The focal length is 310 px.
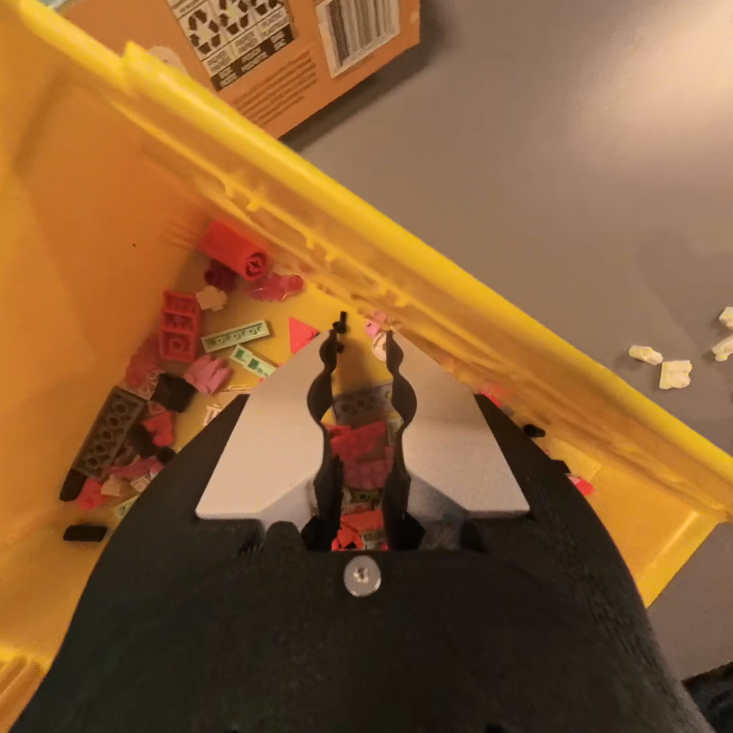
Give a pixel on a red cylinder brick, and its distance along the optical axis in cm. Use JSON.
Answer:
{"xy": [234, 250], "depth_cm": 13.8}

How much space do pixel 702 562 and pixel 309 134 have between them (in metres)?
0.370

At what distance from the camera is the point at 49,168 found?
0.076m

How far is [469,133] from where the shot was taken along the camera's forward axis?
0.151 m

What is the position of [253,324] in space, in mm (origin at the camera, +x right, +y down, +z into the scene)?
(-56, -21, 152)

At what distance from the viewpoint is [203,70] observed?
0.102m

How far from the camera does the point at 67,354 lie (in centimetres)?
11.4

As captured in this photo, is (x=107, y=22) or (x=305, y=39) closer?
(x=107, y=22)

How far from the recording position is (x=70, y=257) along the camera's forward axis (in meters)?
0.095

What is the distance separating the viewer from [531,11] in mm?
144

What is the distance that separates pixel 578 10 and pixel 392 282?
18.5cm

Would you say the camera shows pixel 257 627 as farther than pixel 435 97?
No

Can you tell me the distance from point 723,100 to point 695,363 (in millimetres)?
140

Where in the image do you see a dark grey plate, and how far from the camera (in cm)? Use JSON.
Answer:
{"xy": [111, 432], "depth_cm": 15.3}

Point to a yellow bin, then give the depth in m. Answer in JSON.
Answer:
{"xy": [436, 277], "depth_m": 0.066}

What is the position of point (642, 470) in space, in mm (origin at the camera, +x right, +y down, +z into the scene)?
(123, 46, 137)

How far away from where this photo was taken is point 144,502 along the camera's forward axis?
64 mm

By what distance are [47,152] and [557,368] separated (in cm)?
13.5

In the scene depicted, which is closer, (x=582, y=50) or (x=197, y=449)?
(x=197, y=449)

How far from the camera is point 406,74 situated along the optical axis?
5.66 inches
